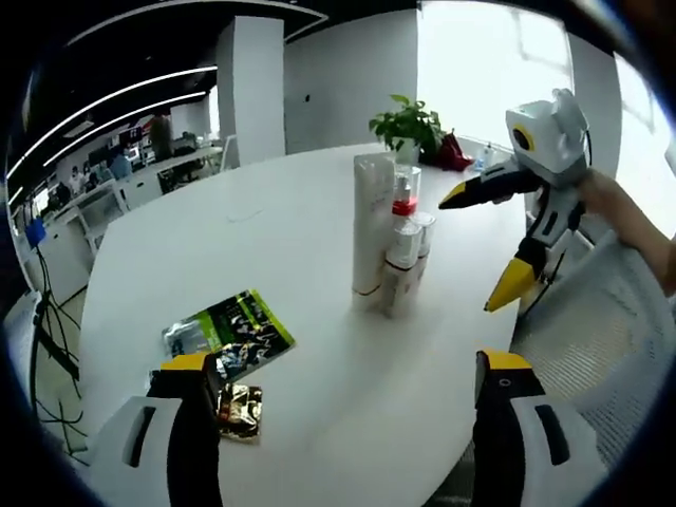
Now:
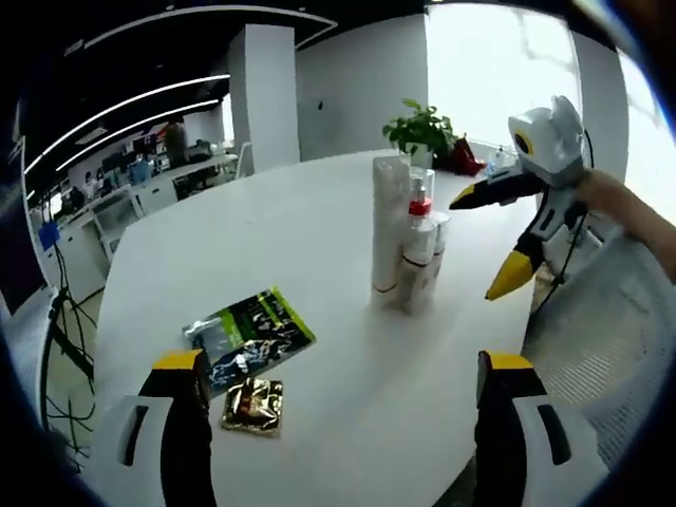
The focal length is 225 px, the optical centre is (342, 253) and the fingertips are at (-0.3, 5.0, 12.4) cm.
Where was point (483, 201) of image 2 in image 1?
[475, 200]
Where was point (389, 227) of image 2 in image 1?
[370, 229]
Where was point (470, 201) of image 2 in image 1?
[461, 200]
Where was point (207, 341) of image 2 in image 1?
[185, 344]
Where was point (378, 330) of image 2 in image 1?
[360, 334]
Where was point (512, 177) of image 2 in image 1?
[507, 175]
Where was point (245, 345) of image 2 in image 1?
[224, 349]
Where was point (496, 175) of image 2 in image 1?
[490, 172]
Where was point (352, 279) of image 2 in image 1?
[332, 282]
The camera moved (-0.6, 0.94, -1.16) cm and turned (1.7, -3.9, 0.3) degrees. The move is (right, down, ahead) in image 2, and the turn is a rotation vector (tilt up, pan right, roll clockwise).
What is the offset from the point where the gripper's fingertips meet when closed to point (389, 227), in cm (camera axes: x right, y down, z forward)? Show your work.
Same point in image 1: (370, 229)
Lens distortion: small
With the camera's turn undone = (370, 229) rotated by (-1.7, 3.9, -0.3) degrees = (386, 235)
Disparity in y = 235 - 227 = 8 px, too small to triangulate
Depth by eye: about 22.0 cm
Right of the camera = (x - centre x) * depth / focal length = (389 - 342) * 22.0 / 225 = 4.6 cm
Down from the camera = (y - centre y) * depth / focal length = (227 - 253) * 22.0 / 225 = -2.5 cm
Offset = (right, down, depth) - fingertips = (4.6, -2.5, 22.0) - (-0.3, 5.0, 12.4) = (4.9, -7.5, 9.6) cm
Between the fingers? no
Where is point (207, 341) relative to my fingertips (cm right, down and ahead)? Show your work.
Same point in image 1: (185, 344)
Lens distortion: too large to triangulate
Depth by eye: about 23.3 cm
Right of the camera: about -17.4 cm
Down from the camera: about 11.2 cm
Offset = (right, down, depth) - fingertips = (-17.4, 11.2, 23.3) - (-0.3, 5.0, 12.4) = (-17.1, 6.2, 10.9) cm
Between the fingers? no
